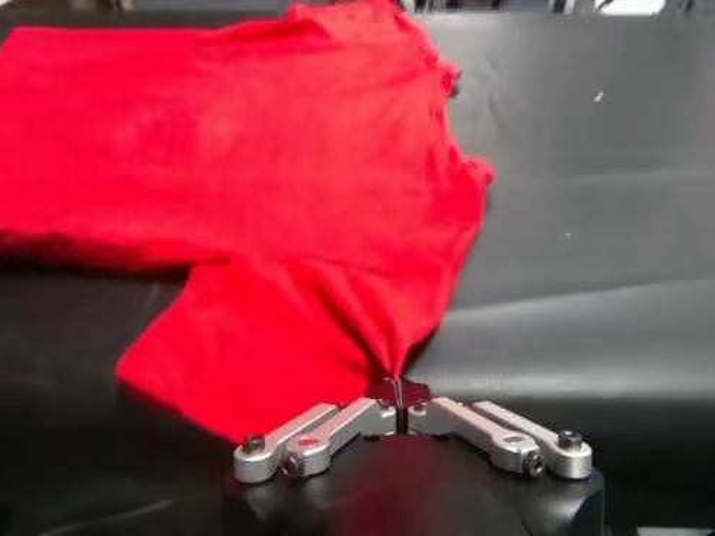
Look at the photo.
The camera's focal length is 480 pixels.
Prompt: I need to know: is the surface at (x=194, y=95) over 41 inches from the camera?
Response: No

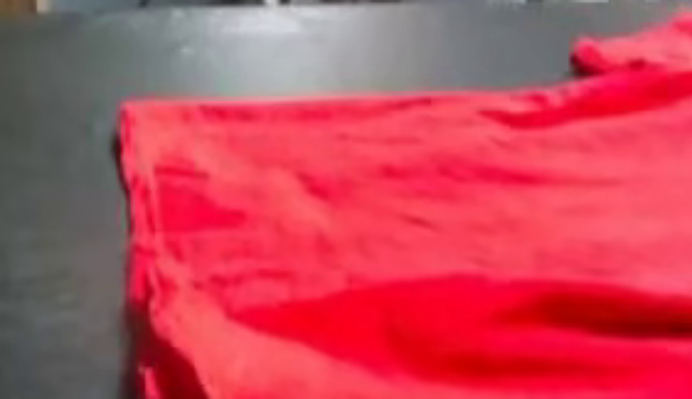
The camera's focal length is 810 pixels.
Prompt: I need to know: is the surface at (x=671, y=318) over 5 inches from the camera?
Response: Yes

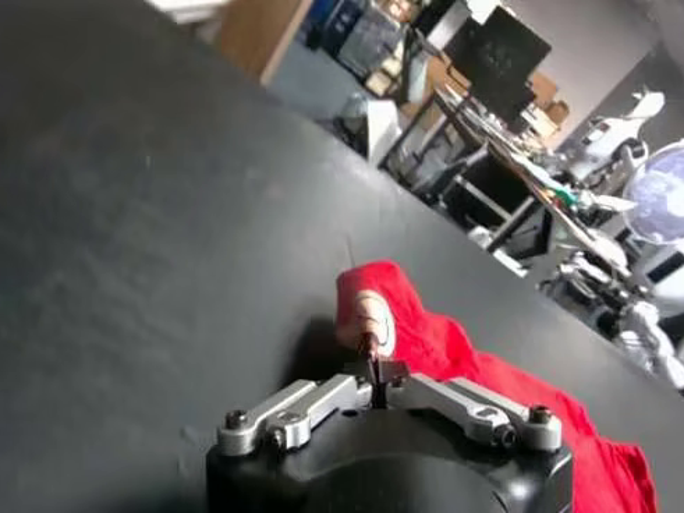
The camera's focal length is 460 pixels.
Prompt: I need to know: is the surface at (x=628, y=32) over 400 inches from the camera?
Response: No

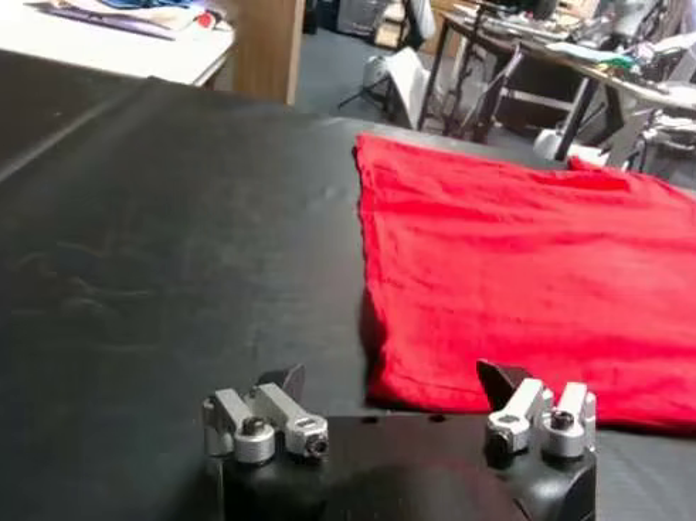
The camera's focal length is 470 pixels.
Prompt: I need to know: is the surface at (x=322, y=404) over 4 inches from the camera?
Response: Yes

